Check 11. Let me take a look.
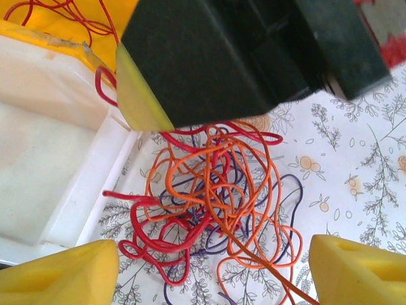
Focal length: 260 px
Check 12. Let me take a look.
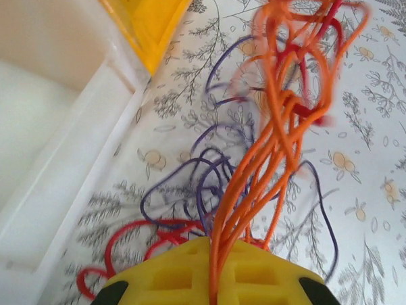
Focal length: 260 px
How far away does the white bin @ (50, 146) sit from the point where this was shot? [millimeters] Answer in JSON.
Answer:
{"answer_mm": 105}
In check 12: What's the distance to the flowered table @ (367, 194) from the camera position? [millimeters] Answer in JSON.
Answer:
{"answer_mm": 195}
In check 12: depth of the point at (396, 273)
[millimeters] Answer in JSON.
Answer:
{"answer_mm": 175}
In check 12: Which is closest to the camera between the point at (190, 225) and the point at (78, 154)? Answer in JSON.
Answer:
{"answer": "point at (78, 154)"}
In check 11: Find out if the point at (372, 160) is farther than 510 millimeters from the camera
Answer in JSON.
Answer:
{"answer": false}
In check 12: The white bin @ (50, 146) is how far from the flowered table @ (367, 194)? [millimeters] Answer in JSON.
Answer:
{"answer_mm": 209}
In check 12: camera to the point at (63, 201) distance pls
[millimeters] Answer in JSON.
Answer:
{"answer_mm": 106}
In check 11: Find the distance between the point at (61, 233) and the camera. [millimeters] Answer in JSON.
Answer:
{"answer_mm": 157}
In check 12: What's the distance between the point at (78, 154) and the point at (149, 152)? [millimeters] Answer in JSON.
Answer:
{"answer_mm": 54}
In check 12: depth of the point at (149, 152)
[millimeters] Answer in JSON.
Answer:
{"answer_mm": 162}
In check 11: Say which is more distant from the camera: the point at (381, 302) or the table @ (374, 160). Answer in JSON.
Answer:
{"answer": "table @ (374, 160)"}
